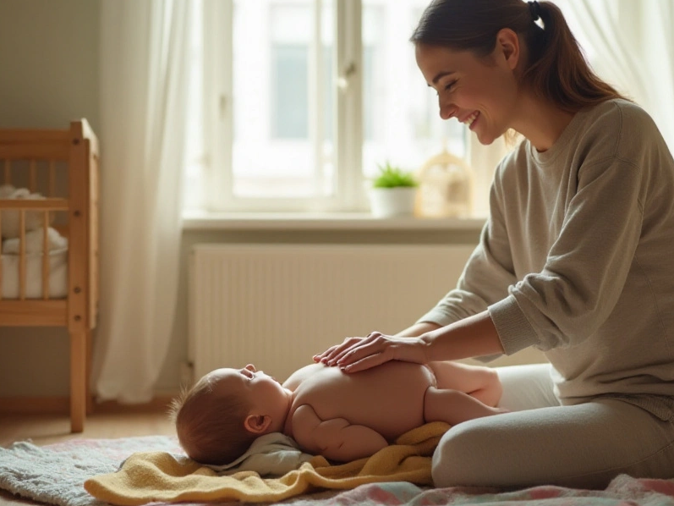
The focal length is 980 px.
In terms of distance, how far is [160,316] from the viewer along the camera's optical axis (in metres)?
2.94

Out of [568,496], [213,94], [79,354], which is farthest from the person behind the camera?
[213,94]

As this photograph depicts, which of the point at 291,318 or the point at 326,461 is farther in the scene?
the point at 291,318

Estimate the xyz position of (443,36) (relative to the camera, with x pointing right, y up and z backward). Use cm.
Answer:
(18, 36, -163)

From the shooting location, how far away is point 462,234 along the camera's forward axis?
10.3 feet

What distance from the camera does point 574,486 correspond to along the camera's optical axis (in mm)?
1504

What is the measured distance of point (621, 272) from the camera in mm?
1526

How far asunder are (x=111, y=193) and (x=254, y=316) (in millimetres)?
566

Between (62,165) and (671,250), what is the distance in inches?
78.3

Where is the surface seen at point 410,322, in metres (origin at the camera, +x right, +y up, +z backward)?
(0.22, -0.21, -2.99)

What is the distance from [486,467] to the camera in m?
1.50

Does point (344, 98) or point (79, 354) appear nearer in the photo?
point (79, 354)

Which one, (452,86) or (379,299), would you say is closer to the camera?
(452,86)

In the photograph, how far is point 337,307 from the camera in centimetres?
299

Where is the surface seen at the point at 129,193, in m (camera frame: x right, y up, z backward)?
(-0.62, 0.18, -2.92)

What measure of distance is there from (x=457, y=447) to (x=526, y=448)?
10 cm

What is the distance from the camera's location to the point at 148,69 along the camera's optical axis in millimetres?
2940

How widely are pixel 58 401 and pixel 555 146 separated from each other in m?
1.90

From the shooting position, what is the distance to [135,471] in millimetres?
1620

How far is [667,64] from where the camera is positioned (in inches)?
122

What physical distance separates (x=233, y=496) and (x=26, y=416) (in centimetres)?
153

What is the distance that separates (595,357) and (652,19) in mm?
1877

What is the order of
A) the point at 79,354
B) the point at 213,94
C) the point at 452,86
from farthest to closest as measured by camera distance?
the point at 213,94 → the point at 79,354 → the point at 452,86
